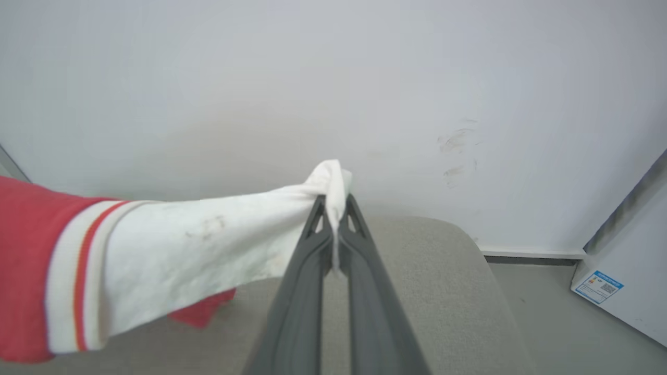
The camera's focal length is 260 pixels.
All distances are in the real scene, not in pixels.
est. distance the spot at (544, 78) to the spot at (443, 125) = 8.8 inches
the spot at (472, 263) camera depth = 18.5 inches
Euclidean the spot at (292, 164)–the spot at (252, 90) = 8.2 inches
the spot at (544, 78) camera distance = 20.6 inches
